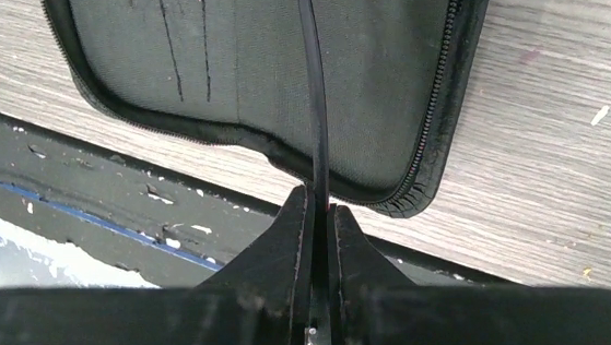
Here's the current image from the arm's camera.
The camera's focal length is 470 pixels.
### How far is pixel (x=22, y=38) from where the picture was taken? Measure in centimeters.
About 27 cm

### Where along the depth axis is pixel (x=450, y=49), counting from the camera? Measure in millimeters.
About 169 mm

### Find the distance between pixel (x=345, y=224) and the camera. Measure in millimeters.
About 120 mm

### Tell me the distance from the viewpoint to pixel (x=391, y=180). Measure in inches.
About 8 in

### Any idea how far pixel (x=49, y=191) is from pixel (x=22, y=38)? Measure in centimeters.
About 12 cm

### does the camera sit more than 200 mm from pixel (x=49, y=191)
Yes

